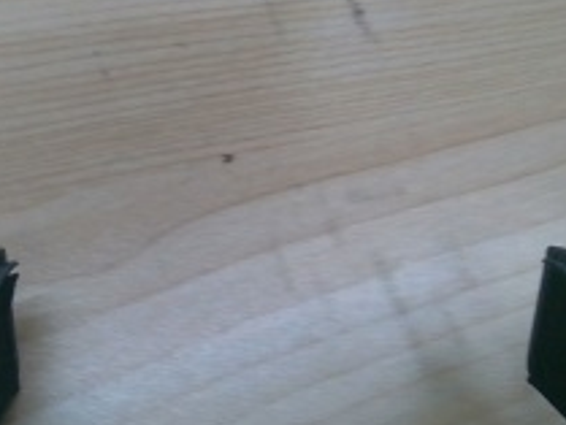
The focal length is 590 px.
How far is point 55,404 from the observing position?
10.0cm

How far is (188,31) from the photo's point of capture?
0.143 meters

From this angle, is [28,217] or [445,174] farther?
[445,174]

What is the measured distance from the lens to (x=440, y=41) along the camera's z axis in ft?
0.525

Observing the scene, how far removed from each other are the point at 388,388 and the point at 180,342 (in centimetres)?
4.2

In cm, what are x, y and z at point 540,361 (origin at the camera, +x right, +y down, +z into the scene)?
(4.2, 2.5, 10.2)

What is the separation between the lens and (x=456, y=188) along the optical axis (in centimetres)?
14.1

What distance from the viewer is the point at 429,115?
5.87 inches

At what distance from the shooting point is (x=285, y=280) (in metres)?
0.122

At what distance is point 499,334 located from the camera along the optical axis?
0.127 m

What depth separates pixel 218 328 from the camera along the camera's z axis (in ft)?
0.373

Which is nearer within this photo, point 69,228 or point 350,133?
point 69,228

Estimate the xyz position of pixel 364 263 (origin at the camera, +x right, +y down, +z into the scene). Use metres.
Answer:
(0.017, 0.011, 0.127)

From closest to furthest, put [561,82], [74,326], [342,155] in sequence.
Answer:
[74,326] < [342,155] < [561,82]

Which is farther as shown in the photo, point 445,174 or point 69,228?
point 445,174

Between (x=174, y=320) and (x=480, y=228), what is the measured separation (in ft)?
0.237

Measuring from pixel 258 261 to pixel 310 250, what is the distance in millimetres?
12

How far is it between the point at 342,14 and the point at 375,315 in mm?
80

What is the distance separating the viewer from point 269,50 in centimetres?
14.6

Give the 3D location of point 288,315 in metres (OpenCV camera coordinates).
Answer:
(0.001, 0.021, 0.118)

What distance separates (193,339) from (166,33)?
74 mm

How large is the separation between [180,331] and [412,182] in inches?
2.50

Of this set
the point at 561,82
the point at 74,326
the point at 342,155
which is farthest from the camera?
the point at 561,82
